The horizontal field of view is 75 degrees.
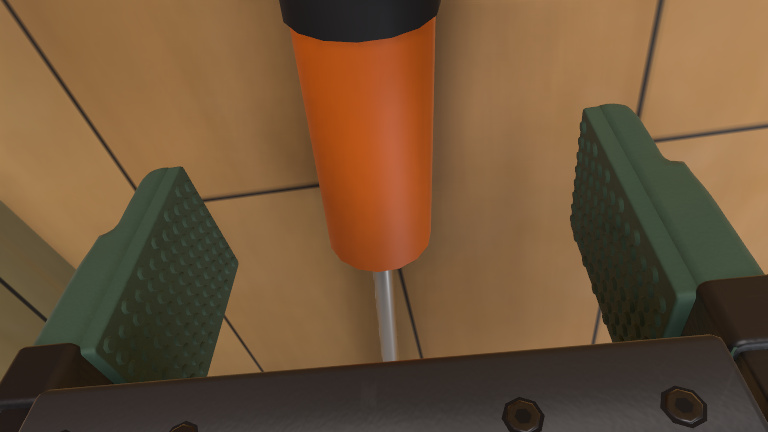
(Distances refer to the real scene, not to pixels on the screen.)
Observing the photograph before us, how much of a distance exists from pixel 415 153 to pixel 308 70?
0.119ft

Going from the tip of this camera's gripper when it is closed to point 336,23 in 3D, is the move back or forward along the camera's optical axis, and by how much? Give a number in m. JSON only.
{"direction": "back", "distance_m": 0.025}

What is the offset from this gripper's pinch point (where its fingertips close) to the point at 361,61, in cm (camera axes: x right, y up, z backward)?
(-0.6, 2.9, 1.9)

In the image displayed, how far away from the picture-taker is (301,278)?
0.226 meters

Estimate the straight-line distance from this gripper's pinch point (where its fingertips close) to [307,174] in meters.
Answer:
0.060

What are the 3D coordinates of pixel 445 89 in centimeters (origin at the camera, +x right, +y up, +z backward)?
(1.9, 4.0, -15.9)

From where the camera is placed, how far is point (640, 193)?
9.1 cm

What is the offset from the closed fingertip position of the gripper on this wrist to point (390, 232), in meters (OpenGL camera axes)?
(0.001, -0.010, -0.022)

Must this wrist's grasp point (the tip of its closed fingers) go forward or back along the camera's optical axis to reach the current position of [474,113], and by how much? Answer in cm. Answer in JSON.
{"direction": "forward", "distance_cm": 3.4}

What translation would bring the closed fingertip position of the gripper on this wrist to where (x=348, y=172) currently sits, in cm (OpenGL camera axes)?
(-1.0, 0.7, -0.6)

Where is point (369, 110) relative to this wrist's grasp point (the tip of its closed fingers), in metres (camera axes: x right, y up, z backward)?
(-0.004, 0.020, 0.009)

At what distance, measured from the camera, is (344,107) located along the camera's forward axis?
0.122 meters

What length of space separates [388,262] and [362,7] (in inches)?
3.28

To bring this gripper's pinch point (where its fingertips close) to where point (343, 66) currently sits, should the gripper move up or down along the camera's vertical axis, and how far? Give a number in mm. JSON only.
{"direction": "up", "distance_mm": 29}

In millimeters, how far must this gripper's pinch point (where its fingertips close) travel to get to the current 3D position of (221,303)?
53

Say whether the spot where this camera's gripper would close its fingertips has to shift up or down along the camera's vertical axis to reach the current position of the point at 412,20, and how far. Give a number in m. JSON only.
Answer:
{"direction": "up", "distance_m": 0.037}

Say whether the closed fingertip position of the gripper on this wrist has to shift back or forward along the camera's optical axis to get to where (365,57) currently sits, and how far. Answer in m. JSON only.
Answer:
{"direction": "back", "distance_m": 0.019}

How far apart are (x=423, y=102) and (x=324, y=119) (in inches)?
1.01

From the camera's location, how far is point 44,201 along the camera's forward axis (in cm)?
19.5

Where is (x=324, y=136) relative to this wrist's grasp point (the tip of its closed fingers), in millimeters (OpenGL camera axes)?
(-16, 16, -1)
